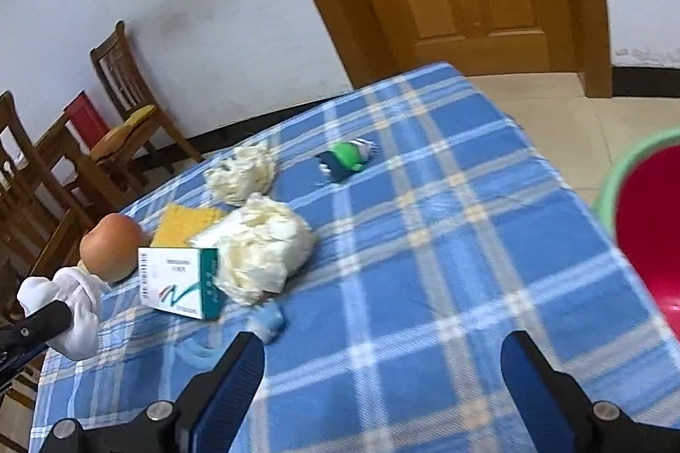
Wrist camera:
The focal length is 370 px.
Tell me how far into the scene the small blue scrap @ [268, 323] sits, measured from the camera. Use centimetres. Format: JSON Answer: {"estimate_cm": 20.9}
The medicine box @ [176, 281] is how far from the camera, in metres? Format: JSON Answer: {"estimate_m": 0.239}
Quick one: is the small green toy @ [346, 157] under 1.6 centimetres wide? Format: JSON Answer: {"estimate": false}
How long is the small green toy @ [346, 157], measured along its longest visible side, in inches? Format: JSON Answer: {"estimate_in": 1.8}
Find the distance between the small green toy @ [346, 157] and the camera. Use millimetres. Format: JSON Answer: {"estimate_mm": 290}
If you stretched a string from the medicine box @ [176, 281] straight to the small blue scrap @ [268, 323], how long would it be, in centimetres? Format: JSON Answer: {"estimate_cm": 8.8}
